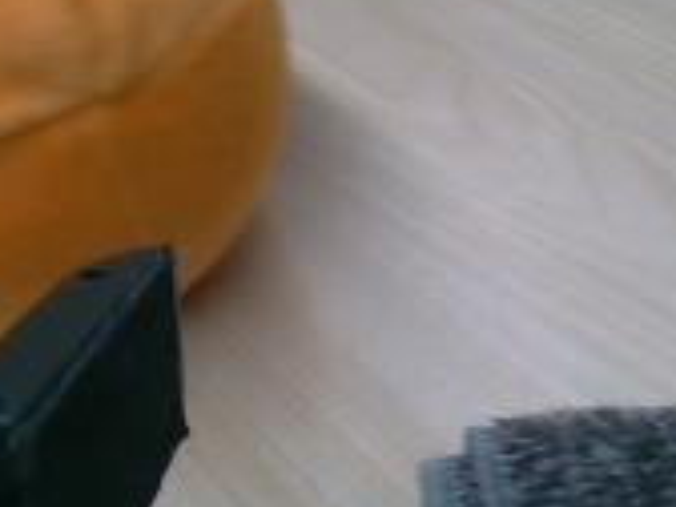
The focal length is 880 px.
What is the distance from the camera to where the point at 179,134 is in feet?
0.484

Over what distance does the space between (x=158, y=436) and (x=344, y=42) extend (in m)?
0.192

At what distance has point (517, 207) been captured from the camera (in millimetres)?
211

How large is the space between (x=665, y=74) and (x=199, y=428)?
15.9 cm

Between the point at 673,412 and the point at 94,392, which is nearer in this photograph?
the point at 94,392

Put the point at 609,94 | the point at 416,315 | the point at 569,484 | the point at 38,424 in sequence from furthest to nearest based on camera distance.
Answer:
1. the point at 609,94
2. the point at 416,315
3. the point at 569,484
4. the point at 38,424

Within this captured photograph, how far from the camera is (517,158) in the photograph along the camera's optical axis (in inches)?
8.79

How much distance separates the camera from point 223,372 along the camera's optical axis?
18.9cm

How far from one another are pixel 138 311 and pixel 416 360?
105 millimetres

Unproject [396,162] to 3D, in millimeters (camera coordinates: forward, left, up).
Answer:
(227, -16, 24)

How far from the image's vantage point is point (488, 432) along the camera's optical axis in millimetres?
147

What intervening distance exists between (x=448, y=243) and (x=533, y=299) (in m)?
0.025

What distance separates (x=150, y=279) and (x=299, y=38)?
191 mm

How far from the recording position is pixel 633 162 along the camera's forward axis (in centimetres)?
21.7

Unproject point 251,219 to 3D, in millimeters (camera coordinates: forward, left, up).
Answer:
(219, 21, 9)

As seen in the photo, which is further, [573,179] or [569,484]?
[573,179]

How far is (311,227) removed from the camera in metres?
0.214

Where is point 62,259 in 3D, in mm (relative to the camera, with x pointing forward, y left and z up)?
(139, 43, -1)

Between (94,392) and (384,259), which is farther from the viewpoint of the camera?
(384,259)

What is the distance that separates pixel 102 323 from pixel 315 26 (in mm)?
207

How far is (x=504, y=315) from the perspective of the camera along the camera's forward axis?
190 mm

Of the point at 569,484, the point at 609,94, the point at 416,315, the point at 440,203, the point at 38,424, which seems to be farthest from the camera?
the point at 609,94

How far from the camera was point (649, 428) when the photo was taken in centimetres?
14.4
